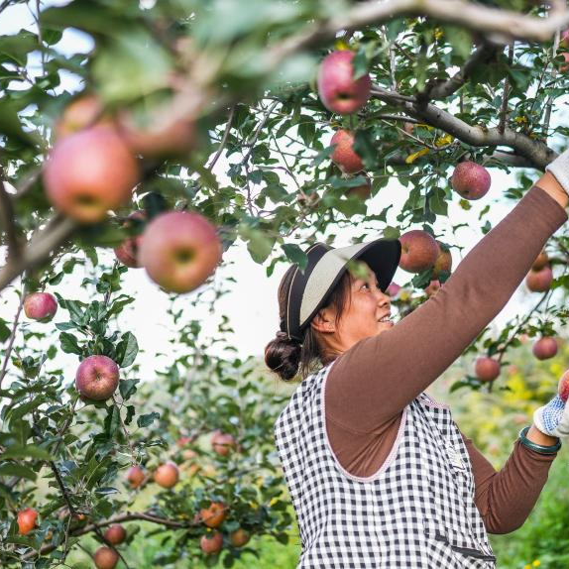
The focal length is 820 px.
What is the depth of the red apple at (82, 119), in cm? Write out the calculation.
Edges: (54, 134), (109, 118)
Real size ≈ 5.3 cm
Size in pixels = sqrt((109 - 54)^2 + (134 - 118)^2) = 57 px
Depth = focal length * real size / size in pixels = 820 * 5.3 / 57 = 76.2 cm
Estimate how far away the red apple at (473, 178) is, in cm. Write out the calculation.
Edges: (450, 180), (491, 180)
Real size ≈ 9.7 cm
Size in pixels = 491 - 450 = 41 px
Depth = focal length * real size / size in pixels = 820 * 9.7 / 41 = 194.0 cm
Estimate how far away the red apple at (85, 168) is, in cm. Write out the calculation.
Edges: (91, 126), (91, 222)
Real size ≈ 8.1 cm
Size in pixels = 222 - 126 = 96 px
Depth = focal length * real size / size in pixels = 820 * 8.1 / 96 = 69.2 cm
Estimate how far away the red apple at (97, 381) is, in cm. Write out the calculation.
Edges: (97, 354), (97, 401)
Real size ≈ 10.3 cm
Size in pixels = 401 - 354 = 47 px
Depth = focal length * real size / size in pixels = 820 * 10.3 / 47 = 179.7 cm
